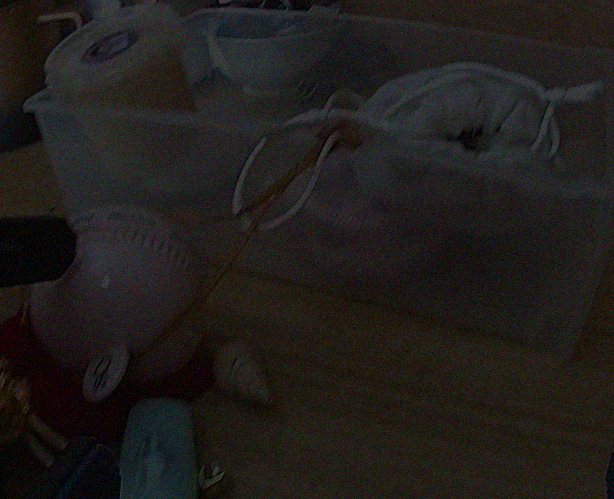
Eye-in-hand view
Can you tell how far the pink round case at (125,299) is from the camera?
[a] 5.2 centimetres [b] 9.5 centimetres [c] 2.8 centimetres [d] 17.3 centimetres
[d] 17.3 centimetres
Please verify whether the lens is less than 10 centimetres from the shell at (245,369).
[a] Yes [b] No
[b] No
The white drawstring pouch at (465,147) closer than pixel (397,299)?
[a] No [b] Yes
[b] Yes
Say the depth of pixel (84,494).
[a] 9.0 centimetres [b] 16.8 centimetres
[a] 9.0 centimetres
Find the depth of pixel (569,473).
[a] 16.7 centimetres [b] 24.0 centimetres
[a] 16.7 centimetres
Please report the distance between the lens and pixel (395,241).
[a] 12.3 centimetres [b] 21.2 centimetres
[b] 21.2 centimetres
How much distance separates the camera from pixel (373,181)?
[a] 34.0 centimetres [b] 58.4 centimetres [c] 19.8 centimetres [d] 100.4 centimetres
[c] 19.8 centimetres
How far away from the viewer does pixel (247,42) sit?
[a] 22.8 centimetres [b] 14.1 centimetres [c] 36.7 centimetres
[c] 36.7 centimetres
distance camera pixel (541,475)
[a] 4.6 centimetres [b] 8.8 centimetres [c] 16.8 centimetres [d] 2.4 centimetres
[c] 16.8 centimetres
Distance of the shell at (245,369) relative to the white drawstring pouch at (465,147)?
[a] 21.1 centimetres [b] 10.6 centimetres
[b] 10.6 centimetres
